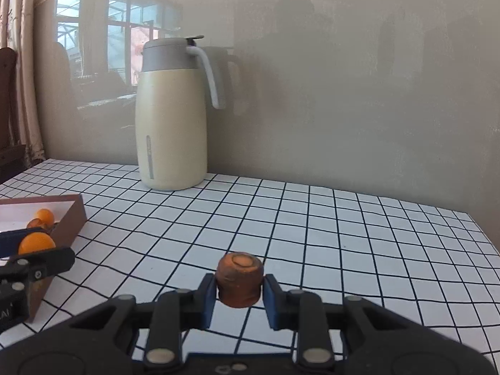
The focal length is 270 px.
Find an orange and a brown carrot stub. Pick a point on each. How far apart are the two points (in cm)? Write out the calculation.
Orange: pixel (37, 241), depth ~ 14.8 cm
Brown carrot stub: pixel (239, 273), depth ~ 13.4 cm
Difference across the image ~ 14.3 cm
Depth difference = 14.8 - 13.4 = 1.4 cm
Straight-line distance = sqrt(difference across the image**2 + depth difference**2) = sqrt(14.3**2 + 1.4**2) = 14.4 cm
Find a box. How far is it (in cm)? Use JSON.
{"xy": [11, 209], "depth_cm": 34.2}
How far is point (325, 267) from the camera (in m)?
0.305
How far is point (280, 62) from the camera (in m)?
0.434
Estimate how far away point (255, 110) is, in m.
0.492
